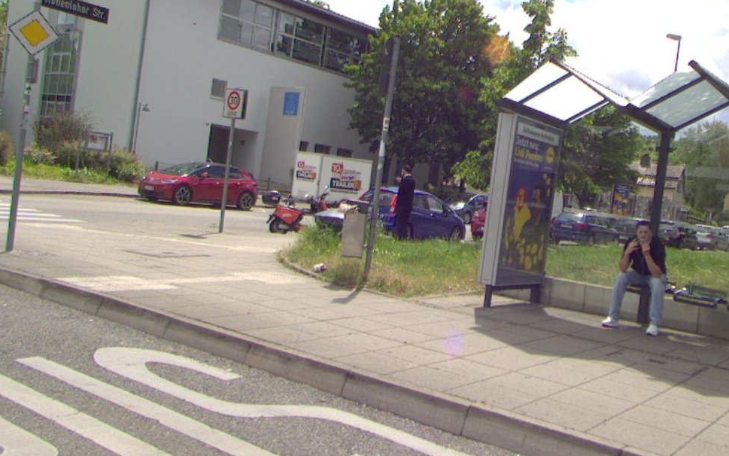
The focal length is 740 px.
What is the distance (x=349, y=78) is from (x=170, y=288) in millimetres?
40560

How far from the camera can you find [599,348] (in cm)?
719

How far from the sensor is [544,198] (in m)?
9.48

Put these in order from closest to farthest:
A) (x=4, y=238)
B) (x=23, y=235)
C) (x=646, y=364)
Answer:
(x=646, y=364), (x=4, y=238), (x=23, y=235)

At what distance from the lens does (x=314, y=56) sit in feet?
149

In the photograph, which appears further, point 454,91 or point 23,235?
point 454,91

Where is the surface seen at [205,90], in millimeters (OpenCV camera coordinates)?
(-8266, -7004, 40352)

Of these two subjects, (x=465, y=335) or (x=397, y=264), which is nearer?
(x=465, y=335)

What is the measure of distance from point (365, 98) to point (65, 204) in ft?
87.6

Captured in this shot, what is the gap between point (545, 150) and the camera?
9.41 metres

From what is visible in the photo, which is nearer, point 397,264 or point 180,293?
point 180,293

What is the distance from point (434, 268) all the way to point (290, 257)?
7.44ft

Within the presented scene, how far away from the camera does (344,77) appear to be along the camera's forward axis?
155 ft

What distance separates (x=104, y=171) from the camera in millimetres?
31200

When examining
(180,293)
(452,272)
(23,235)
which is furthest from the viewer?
(23,235)

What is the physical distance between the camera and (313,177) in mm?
30891

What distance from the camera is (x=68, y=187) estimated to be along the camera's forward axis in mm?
26291

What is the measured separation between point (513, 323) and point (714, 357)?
82.0 inches

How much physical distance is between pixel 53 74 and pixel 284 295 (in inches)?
1570

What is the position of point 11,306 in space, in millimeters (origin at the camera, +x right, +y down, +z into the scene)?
(-3277, 704, 7397)

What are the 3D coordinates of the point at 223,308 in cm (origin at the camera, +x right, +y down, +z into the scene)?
(-132, 74, 729)

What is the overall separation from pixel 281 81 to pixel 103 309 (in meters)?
37.7

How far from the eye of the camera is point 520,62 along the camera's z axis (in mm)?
16848
